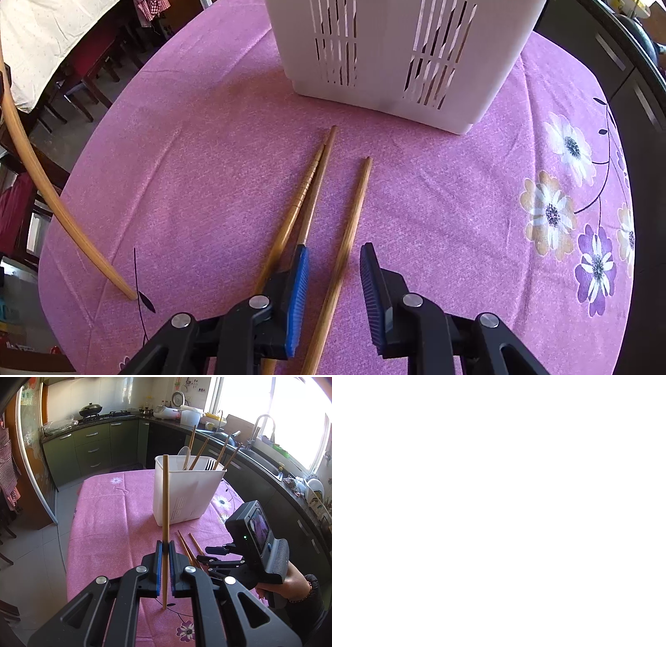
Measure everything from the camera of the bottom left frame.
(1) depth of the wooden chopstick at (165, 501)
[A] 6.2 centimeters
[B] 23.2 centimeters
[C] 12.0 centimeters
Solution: [C]
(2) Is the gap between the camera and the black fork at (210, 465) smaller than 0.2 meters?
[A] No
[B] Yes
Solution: [A]
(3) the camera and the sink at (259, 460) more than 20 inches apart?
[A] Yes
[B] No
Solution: [A]
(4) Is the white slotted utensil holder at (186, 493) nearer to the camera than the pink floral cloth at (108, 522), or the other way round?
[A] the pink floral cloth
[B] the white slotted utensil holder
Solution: [B]
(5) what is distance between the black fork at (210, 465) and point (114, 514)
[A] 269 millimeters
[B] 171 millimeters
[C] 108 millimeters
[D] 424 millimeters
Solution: [A]
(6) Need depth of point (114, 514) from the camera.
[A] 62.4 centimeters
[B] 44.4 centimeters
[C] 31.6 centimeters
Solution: [C]
